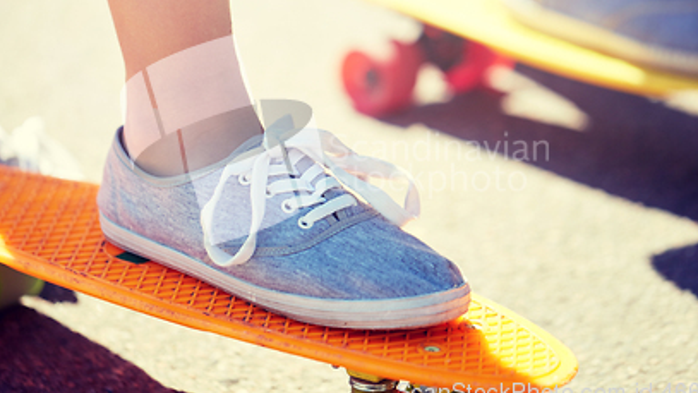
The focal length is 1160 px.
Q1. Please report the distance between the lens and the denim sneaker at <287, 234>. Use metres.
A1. 0.702

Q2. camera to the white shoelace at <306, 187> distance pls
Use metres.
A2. 0.714

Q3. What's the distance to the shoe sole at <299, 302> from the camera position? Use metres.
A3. 0.694

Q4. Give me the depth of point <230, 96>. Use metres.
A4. 0.741

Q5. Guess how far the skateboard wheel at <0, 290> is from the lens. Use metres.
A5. 0.844

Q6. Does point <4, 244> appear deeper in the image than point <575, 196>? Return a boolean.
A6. False

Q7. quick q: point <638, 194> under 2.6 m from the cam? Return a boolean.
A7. True

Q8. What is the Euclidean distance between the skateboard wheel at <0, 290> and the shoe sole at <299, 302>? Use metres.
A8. 0.267

